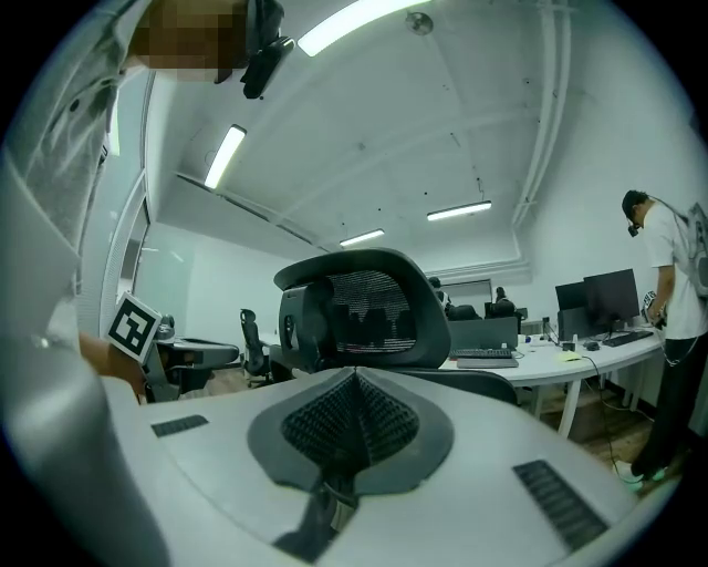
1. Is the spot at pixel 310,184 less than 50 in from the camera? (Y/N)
N
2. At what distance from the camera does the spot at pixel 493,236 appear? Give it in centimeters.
Somewhere near 318.0 cm.
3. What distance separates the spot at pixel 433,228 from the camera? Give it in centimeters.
Somewhere near 407.0 cm.
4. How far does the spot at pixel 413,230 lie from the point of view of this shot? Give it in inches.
Around 170.3 in.
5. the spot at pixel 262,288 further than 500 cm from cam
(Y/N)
N
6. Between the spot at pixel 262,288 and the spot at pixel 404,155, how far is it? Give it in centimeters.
I'd say 383.1 cm.
